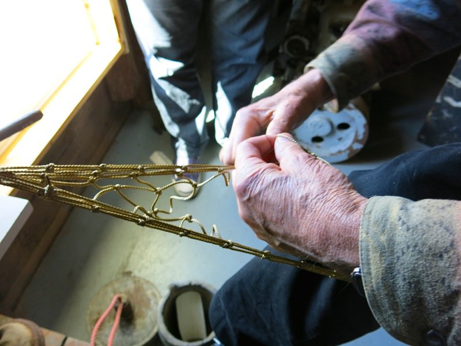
What's the camera depth reading for the metal machinery part at (335,132)? Tell me briefly.
Maybe 187 centimeters.

How far does the shoe at (186,183) lie from the point of view of this shot? Tell me briefly.
Roughly 176 centimeters from the viewpoint.

Compute the depth of the spot at (309,172) in camera coordinates. Tell me briefly.
Roughly 104 centimeters.

How far away does the spot at (377,101) sit from the point where this was shot? Tell me briefly.
Roughly 212 centimeters.

Distance of the spot at (248,187) from the lens? Tell me briefly.
Maybe 106 centimeters.

